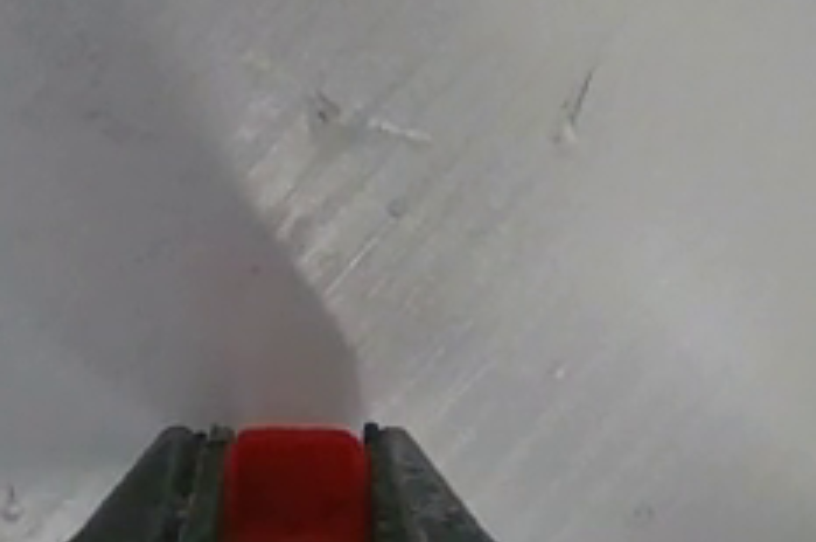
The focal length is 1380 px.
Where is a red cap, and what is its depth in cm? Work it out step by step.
Position in the image: (299, 484)
Edge pixels: (222, 494), (365, 494)
Apparent size = 365 − 222 = 143 px
Actual size ≈ 1.3 cm
Depth = focal length × actual size / apparent size = 1380 × 1.3 / 143 = 12.5 cm
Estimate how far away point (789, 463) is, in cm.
17.4
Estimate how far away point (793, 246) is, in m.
0.16
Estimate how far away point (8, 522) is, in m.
0.15
